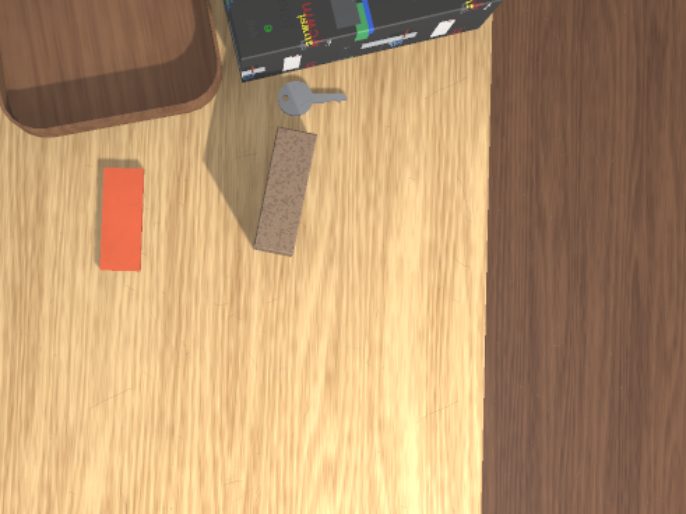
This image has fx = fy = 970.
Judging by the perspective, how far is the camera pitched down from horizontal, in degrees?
about 84°
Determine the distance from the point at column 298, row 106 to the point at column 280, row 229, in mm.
about 87 millimetres
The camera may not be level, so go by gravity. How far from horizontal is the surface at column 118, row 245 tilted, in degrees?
about 0°
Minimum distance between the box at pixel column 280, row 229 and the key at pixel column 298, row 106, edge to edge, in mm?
about 15 millimetres
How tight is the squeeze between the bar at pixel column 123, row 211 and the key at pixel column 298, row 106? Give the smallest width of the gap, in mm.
about 91 millimetres
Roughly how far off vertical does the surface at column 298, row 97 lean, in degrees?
about 90°
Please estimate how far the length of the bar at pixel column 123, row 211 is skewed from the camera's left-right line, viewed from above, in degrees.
about 89°
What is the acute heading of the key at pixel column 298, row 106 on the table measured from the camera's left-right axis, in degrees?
about 18°
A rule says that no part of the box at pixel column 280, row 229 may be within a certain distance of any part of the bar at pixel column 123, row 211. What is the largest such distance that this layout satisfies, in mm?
about 67 millimetres
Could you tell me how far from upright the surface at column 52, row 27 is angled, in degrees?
about 90°
